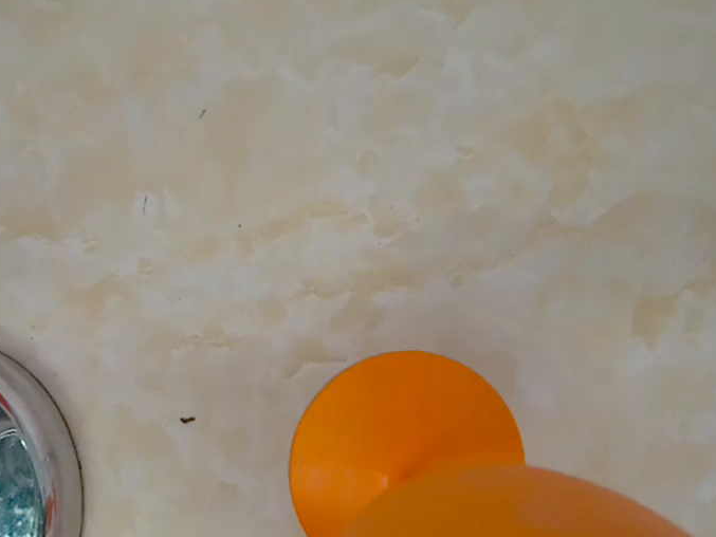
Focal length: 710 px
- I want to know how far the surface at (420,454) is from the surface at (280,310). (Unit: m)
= 0.110
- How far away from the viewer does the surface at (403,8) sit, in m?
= 0.342
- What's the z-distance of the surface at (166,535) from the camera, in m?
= 0.290
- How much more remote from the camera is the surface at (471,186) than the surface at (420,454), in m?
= 0.099
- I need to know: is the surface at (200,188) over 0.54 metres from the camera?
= no
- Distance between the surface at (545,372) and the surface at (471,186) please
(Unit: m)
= 0.081
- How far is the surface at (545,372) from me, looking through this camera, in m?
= 0.304
